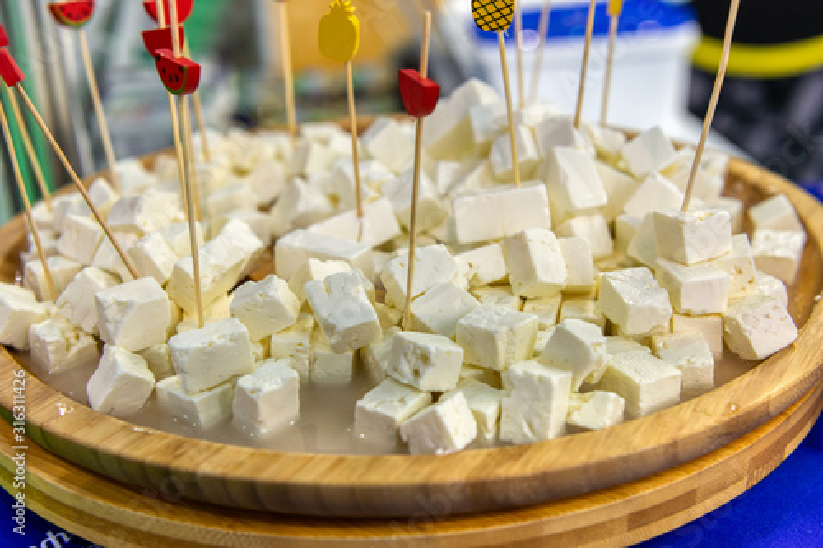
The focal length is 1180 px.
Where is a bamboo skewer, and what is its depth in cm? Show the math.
Position in the image: (417, 175)
Edges: (407, 329), (427, 10)
Apparent size = √((427 - 407)² + (329 - 10)²) = 320 px
True size ≈ 10.0 cm
Distance = focal length · true size / apparent size = 1180 · 10.0 / 320 = 36.9 cm
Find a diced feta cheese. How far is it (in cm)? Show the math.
Position in the image: (534, 402)
Edges: (522, 441), (545, 366)
Apparent size = √((545 - 522)² + (441 - 366)²) = 78 px
True size ≈ 2.3 cm
Distance = focal length · true size / apparent size = 1180 · 2.3 / 78 = 34.8 cm
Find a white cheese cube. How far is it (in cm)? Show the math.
Position in the image: (318, 249)
Edges: (275, 250), (371, 254)
Apparent size = √((371 - 275)² + (254 - 250)²) = 96 px
True size ≈ 3.4 cm
Distance = focal length · true size / apparent size = 1180 · 3.4 / 96 = 41.8 cm
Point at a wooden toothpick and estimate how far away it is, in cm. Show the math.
Position in the image: (99, 109)
Edges: (81, 28), (117, 188)
Apparent size = √((117 - 81)² + (188 - 28)²) = 164 px
True size ≈ 6.4 cm
Distance = focal length · true size / apparent size = 1180 · 6.4 / 164 = 46.0 cm
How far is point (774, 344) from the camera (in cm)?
37.5
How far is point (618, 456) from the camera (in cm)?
32.6
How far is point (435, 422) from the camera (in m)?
0.336
